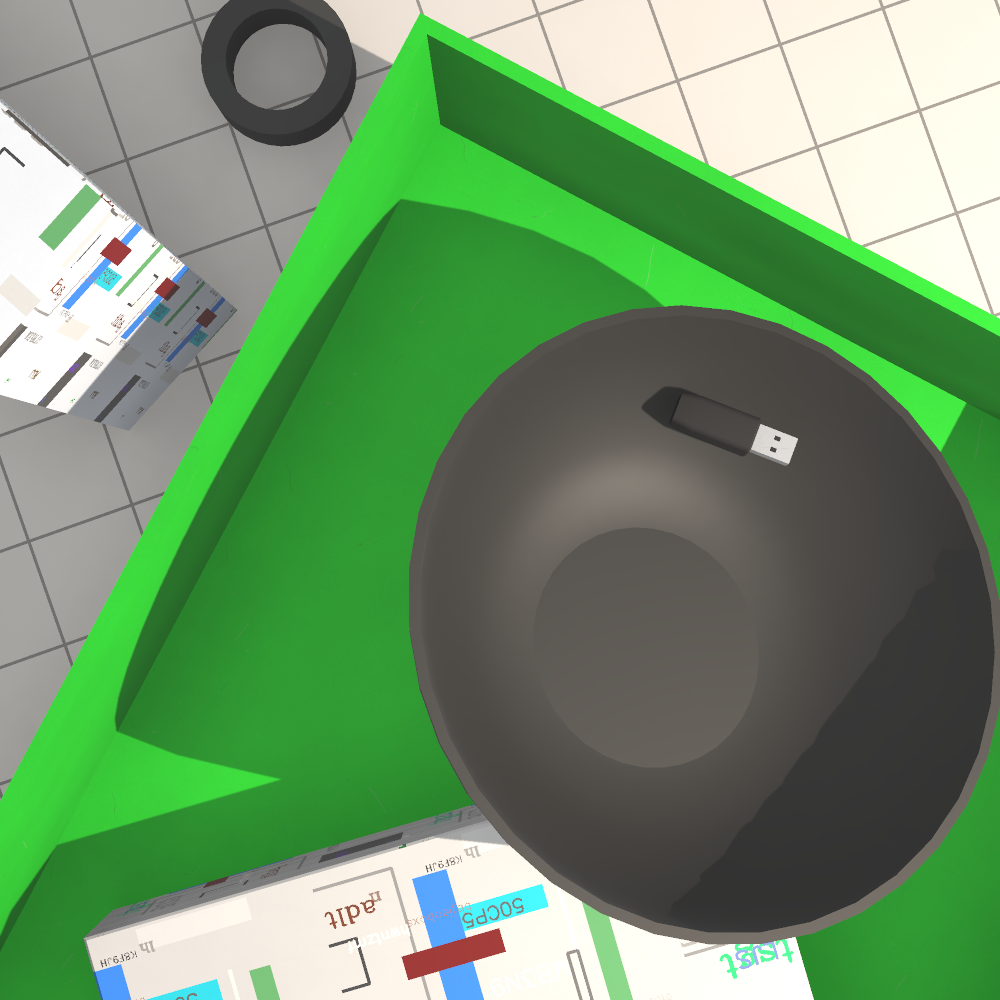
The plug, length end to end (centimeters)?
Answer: around 4 cm
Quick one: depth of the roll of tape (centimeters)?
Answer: around 63 cm
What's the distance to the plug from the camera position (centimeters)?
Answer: around 58 cm
